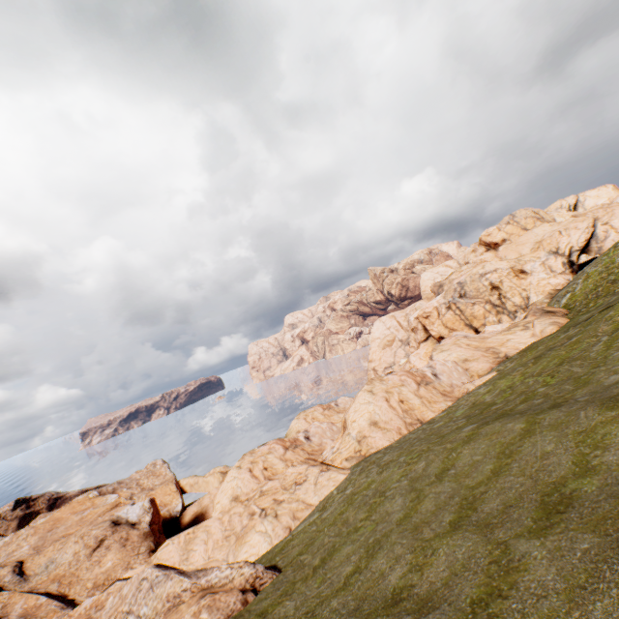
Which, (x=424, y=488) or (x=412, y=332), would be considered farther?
(x=412, y=332)

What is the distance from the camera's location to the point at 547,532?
7293 mm

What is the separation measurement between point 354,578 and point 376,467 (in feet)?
36.1

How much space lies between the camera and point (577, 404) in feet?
44.7

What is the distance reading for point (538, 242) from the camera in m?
63.6

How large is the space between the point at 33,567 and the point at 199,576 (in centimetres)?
3015

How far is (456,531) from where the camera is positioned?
9.74 meters

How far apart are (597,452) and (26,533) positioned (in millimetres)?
62151

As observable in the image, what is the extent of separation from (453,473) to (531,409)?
6.12 m

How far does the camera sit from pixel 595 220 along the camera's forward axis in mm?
56344

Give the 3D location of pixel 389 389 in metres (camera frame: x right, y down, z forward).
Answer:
(8.39, 8.39, 32.53)

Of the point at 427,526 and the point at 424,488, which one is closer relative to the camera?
the point at 427,526

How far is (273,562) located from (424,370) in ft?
86.3

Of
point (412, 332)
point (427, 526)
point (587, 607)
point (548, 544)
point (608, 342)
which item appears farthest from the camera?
point (412, 332)

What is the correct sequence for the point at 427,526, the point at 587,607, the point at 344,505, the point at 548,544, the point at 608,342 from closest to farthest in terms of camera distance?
the point at 587,607 < the point at 548,544 < the point at 427,526 < the point at 344,505 < the point at 608,342

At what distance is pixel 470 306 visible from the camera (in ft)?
207

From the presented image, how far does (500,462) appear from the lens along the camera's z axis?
1235 centimetres

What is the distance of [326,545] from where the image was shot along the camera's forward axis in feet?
50.1

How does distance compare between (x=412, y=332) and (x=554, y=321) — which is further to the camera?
(x=412, y=332)

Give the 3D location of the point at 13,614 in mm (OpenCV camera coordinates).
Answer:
(-24095, 24802, 25156)

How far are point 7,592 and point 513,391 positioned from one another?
153ft

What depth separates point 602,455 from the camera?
9383mm

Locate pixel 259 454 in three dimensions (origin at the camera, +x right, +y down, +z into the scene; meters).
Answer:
(-5.43, 15.75, 33.72)
